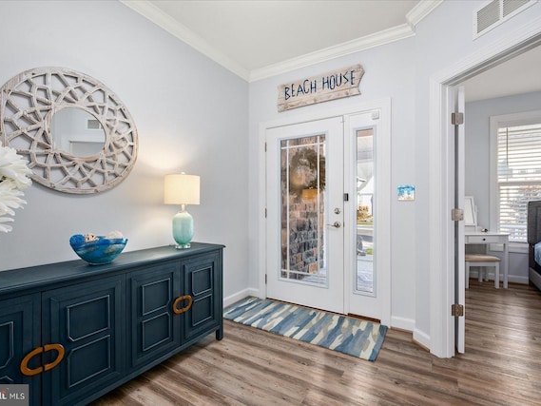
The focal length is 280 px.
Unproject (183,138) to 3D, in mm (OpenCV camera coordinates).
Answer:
(-840, -619, 2665)

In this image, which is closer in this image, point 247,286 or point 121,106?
point 121,106

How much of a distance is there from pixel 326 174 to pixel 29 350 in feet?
8.69

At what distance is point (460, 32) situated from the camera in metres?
1.98

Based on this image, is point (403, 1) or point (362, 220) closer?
point (403, 1)

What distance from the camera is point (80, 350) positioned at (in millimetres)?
1508

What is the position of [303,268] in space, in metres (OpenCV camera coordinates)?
(0.38, 0.75, 3.20)

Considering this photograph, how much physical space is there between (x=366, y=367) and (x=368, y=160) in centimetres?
182

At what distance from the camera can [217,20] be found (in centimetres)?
250

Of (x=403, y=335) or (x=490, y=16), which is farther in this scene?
(x=403, y=335)

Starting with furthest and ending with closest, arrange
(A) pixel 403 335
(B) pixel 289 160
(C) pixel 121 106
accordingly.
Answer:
(B) pixel 289 160, (A) pixel 403 335, (C) pixel 121 106

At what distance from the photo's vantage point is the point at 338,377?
6.23 ft

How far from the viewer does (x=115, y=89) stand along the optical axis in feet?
6.96

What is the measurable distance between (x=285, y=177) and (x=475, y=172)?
3209mm

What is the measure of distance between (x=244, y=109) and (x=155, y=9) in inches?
54.8

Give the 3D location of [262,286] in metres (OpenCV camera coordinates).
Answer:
(-0.10, 1.02, 3.42)

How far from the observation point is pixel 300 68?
3190 millimetres

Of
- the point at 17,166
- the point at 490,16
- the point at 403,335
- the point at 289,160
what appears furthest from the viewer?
the point at 289,160

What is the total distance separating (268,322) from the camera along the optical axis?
9.02ft

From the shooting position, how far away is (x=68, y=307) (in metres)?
1.46

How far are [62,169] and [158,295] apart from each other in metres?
1.04

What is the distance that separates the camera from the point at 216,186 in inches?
120

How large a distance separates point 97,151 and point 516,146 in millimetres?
5425
